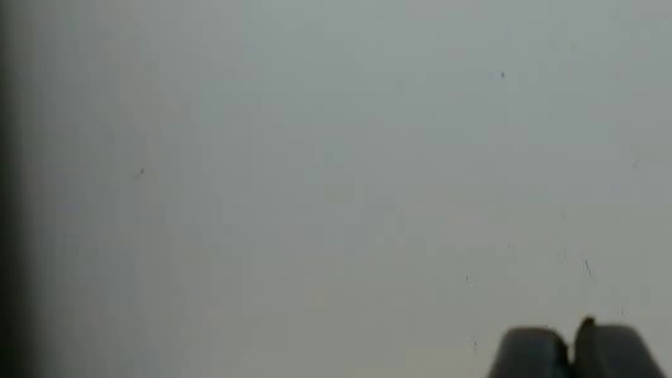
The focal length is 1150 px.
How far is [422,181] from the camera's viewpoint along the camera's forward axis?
58.1 cm

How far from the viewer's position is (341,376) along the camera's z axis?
645 mm

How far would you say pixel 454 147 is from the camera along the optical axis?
1.845ft

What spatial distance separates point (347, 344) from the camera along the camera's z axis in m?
0.637

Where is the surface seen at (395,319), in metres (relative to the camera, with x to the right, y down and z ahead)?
(0.031, 0.068, 0.609)

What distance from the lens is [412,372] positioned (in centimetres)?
60.6

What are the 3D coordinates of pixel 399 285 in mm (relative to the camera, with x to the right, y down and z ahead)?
(33, 50, 604)

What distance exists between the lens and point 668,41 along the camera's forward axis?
0.471 metres

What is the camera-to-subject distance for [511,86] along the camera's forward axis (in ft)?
1.746

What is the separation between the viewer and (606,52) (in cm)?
49.3

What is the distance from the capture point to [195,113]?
0.696m
